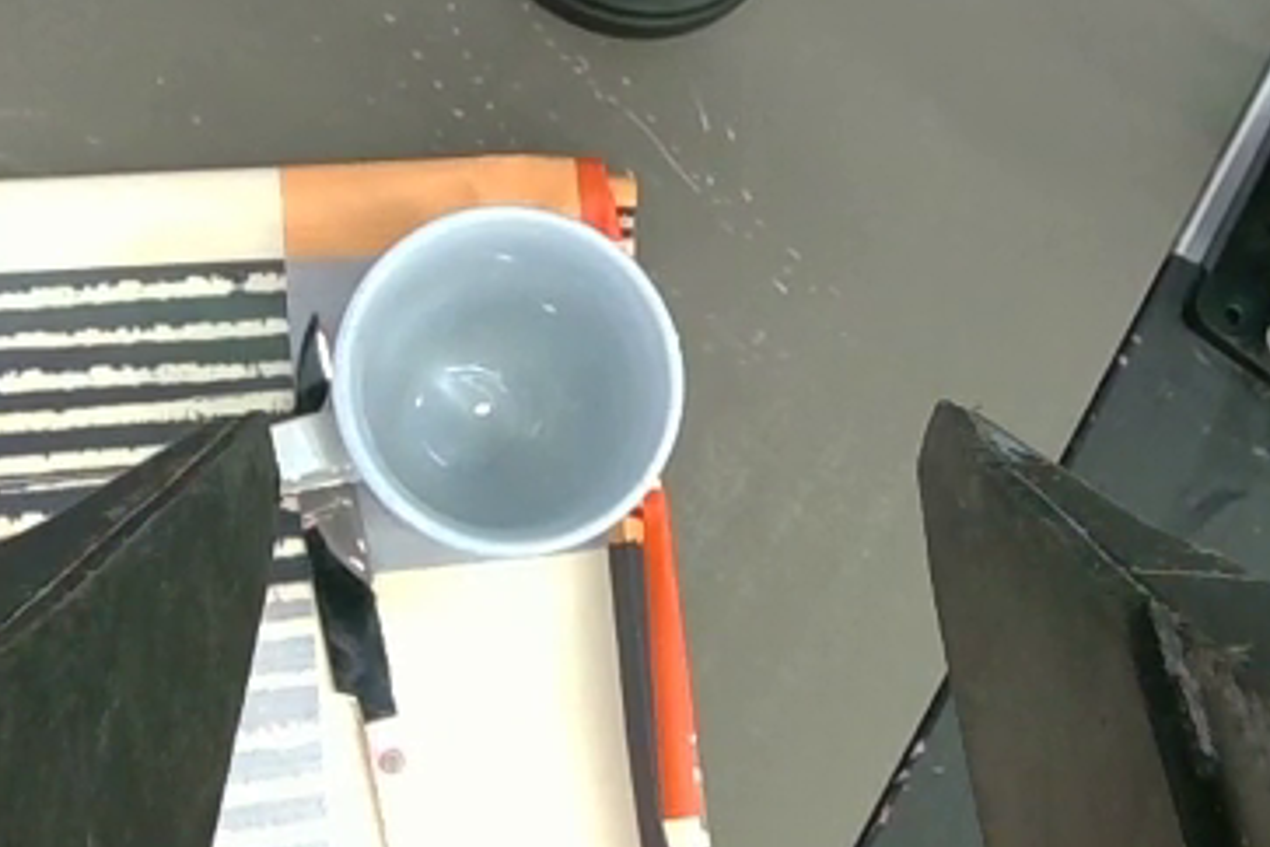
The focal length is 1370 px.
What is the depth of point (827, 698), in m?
0.43
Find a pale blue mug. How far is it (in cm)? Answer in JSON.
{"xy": [498, 379], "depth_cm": 40.2}
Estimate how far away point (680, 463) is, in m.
0.44
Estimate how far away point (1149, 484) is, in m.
0.47
